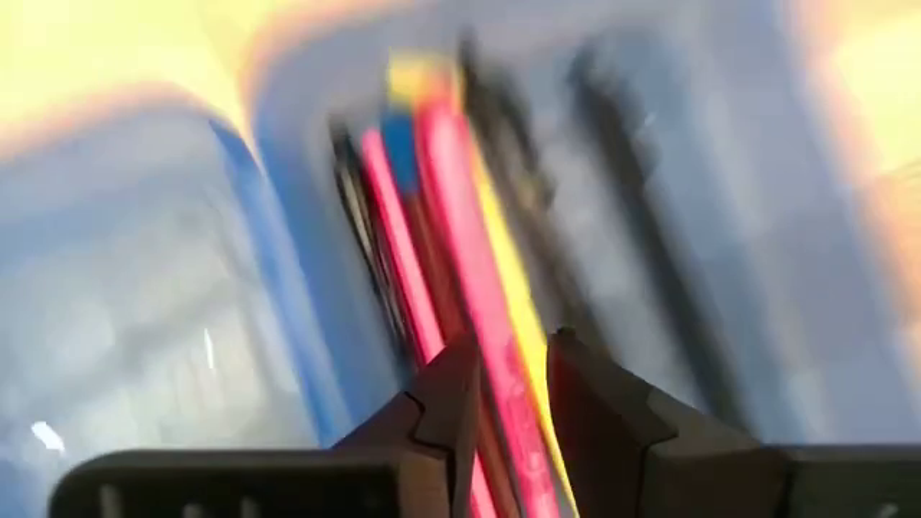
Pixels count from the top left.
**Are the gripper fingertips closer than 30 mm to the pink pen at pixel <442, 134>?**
no

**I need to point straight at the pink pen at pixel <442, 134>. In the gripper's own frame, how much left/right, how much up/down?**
16 mm to the left, 45 mm up

